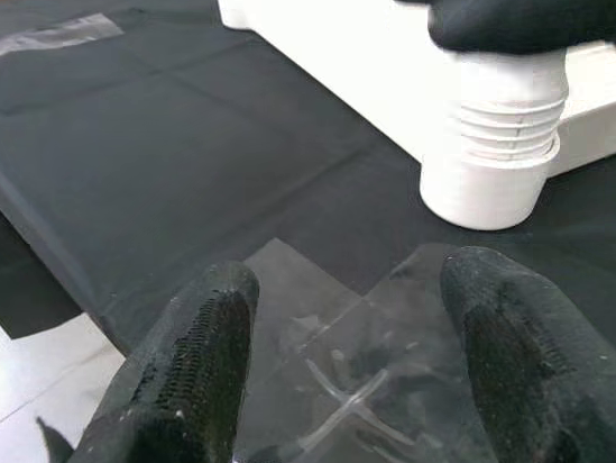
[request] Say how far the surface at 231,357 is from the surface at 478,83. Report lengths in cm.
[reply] Around 13.3 cm, point to point.
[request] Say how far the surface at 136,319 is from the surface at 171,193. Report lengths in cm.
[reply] Around 8.0 cm, point to point.
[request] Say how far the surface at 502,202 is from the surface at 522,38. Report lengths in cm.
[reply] Around 7.8 cm, point to point.
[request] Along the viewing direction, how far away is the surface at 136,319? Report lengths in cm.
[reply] The depth is 19.4 cm.
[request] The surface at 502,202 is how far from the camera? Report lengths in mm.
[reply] I'd say 194 mm.
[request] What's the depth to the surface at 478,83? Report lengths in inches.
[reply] It's about 6.3 in away.
